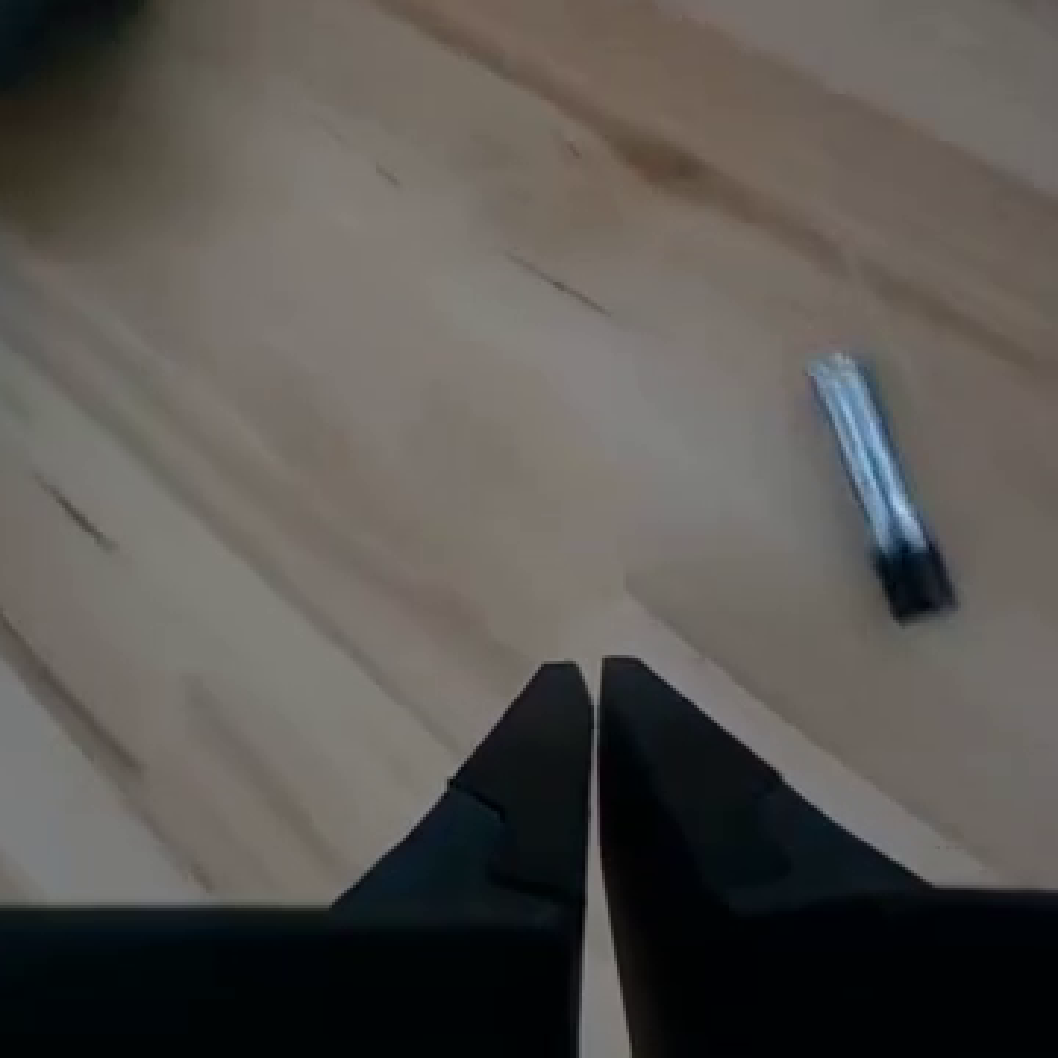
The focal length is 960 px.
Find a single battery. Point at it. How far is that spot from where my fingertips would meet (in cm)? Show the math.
Where the fingertips would meet: pixel (571, 698), depth ≈ 10.9 cm
Single battery: pixel (880, 527), depth ≈ 15.9 cm
Ahead = object depth − fingertip depth = 15.9 − 10.9 = 5.0 cm
Right of the fingertips ≈ 5.6 cm
Down from the fingertips ≈ -2.0 cm
Total distance = √(ahead² + right² + down²) = √(5.0² + 5.6² + (-2.0)²) = 7.8 cm
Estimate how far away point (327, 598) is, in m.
0.209
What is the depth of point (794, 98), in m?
0.164
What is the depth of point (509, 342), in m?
0.189
